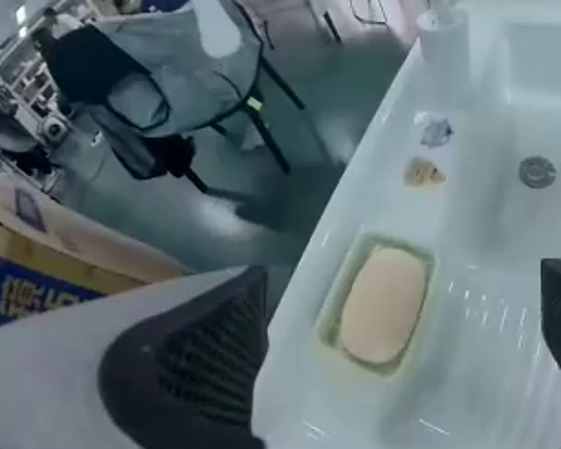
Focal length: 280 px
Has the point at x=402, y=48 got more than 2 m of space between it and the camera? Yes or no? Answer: no
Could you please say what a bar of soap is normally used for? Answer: Washing hands or skin
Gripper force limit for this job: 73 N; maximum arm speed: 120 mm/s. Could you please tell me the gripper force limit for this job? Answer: The gripper force limit for this job is 73 N.
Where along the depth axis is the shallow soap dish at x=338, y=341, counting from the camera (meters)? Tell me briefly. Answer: Around 0.248 m.
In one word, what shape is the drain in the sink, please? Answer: Round
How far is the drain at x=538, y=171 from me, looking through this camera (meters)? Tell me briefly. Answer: Maybe 0.296 m.
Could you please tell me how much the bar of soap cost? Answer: I'm sorry, but the photo can't tell me what the soap cost.
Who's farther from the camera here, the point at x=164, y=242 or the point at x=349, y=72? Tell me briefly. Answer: The point at x=164, y=242, I'd say.
